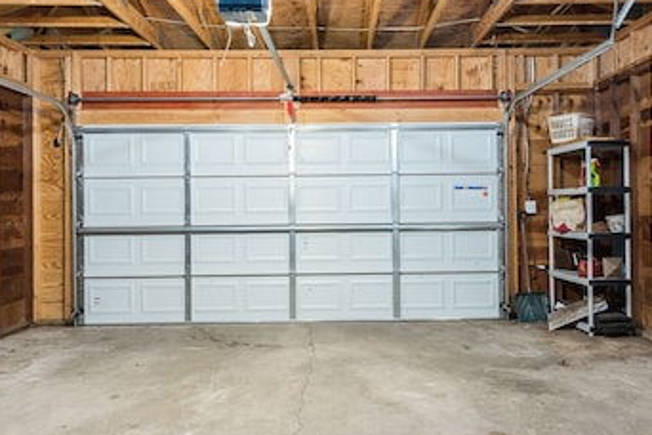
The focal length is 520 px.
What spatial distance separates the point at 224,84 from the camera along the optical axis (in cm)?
642

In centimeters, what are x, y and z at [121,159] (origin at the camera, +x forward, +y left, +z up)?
(642, 246, 71)

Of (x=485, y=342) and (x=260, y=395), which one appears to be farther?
(x=485, y=342)

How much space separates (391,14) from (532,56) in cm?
184

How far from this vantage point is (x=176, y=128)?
6366 mm

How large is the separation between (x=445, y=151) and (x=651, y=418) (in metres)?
3.76

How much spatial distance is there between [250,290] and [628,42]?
506 centimetres

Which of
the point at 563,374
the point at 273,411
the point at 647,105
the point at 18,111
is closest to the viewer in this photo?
the point at 273,411

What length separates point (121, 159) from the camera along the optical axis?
6.42 metres

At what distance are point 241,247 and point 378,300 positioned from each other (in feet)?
5.83

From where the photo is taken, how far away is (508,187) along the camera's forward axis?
6309 millimetres

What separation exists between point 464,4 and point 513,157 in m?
2.05

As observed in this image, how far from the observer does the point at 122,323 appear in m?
6.40

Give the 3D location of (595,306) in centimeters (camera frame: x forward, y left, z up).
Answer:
(537, -281, -91)

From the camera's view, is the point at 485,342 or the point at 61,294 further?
the point at 61,294

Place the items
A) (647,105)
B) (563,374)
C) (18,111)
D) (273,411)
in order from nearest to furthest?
(273,411), (563,374), (647,105), (18,111)

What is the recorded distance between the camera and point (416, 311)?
6.33 metres

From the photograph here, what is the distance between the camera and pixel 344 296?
638cm

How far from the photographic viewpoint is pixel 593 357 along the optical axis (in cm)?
455

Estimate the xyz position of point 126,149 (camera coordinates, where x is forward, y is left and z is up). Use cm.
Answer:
(642, 239, 83)

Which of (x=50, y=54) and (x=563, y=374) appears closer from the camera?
(x=563, y=374)

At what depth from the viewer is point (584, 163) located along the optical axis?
547 cm

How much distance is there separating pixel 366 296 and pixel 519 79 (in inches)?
128
